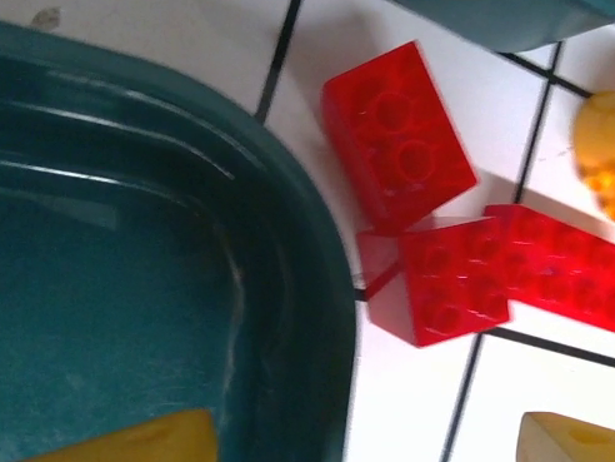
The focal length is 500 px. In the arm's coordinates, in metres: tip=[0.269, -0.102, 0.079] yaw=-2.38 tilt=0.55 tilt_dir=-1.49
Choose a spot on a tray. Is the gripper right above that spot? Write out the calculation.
Tray: pixel (111, 264)
Going straight down, the gripper lands at: (286, 351)
Error right in the picture ≈ -0.050 m
Error up in the picture ≈ 0.029 m
Picture right, in the arm's axes = (cos(yaw), sin(yaw)) = (cos(-2.38), sin(-2.38)) = (-0.724, -0.690)
Picture up, in the arm's axes = (-sin(yaw), cos(yaw)) = (0.690, -0.724)
Move = error right × picture right + error up × picture up = -0.050 × (-0.724, -0.690) + 0.029 × (0.690, -0.724) = (0.056, 0.014) m
Target = tip + move = (0.269, -0.102) + (0.056, 0.014) = (0.325, -0.088) m
Length of the move = √(0.056² + 0.014²) = 0.058 m
Lined up (within 0.02 m)? 0.058 ≥ 0.02, so no
